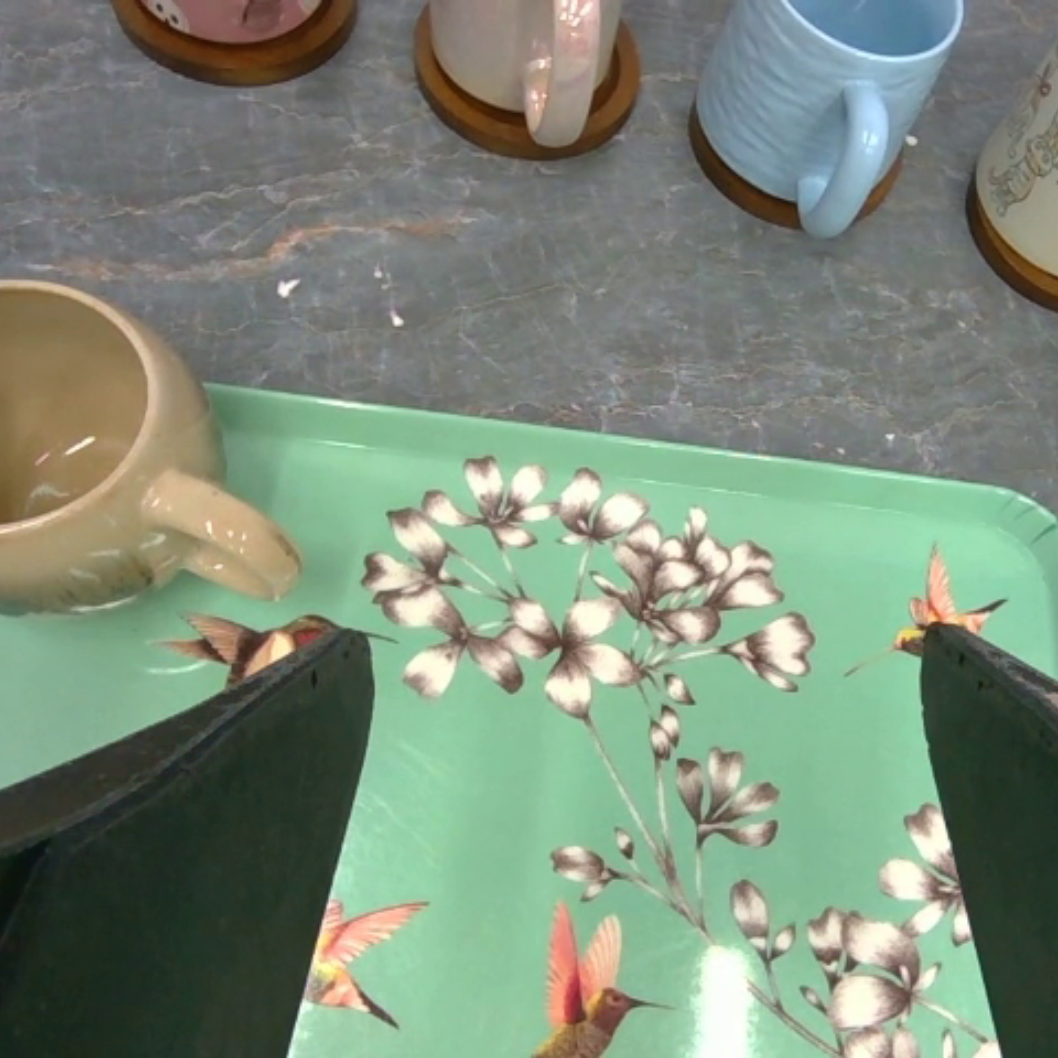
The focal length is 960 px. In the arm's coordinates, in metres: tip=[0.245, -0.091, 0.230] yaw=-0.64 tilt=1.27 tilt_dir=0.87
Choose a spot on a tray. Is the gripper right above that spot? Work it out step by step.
Tray: at (492, 836)
Where the gripper would land: (530, 804)
Error right in the picture ≈ -0.013 m
Error up in the picture ≈ -0.011 m
Picture right, in the arm's axes = (cos(yaw), sin(yaw)) = (cos(-0.64), sin(-0.64)) = (0.802, -0.597)
Picture up, in the arm's axes = (-sin(yaw), cos(yaw)) = (0.597, 0.802)
Move = error right × picture right + error up × picture up = -0.013 × (0.802, -0.597) + (-0.011) × (0.597, 0.802) = (-0.017, -0.001) m
Goal = tip + move = (0.245, -0.091) + (-0.017, -0.001) = (0.228, -0.092) m
Length of the move = √((-0.017)² + (-0.001)²) = 0.017 m
Lined up (within 0.02 m)? 0.017 < 0.02, so yes
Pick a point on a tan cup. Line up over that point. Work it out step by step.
Tan cup: at (18, 430)
Where the gripper would land: (530, 804)
Error right in the picture ≈ -0.187 m
Error up in the picture ≈ 0.121 m
Picture right, in the arm's axes = (cos(yaw), sin(yaw)) = (cos(-0.64), sin(-0.64)) = (0.802, -0.597)
Picture up, in the arm's axes = (-sin(yaw), cos(yaw)) = (0.597, 0.802)
Move = error right × picture right + error up × picture up = -0.187 × (0.802, -0.597) + 0.121 × (0.597, 0.802) = (-0.078, 0.209) m
Goal = tip + move = (0.245, -0.091) + (-0.078, 0.209) = (0.167, 0.118) m
Length of the move = √((-0.078)² + 0.209²) = 0.223 m
Lined up before moving (within 0.02 m)? 0.223 ≥ 0.02, so no
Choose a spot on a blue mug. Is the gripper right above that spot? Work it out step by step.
Blue mug: at (823, 67)
Where the gripper would land: (530, 804)
Error right in the picture ≈ 0.098 m
Error up in the picture ≈ 0.280 m
Picture right, in the arm's axes = (cos(yaw), sin(yaw)) = (cos(-0.64), sin(-0.64)) = (0.802, -0.597)
Picture up, in the arm's axes = (-sin(yaw), cos(yaw)) = (0.597, 0.802)
Move = error right × picture right + error up × picture up = 0.098 × (0.802, -0.597) + 0.280 × (0.597, 0.802) = (0.246, 0.166) m
Goal = tip + move = (0.245, -0.091) + (0.246, 0.166) = (0.491, 0.075) m
Length of the move = √(0.246² + 0.166²) = 0.297 m
Lined up (within 0.02 m)? 0.297 ≥ 0.02, so no
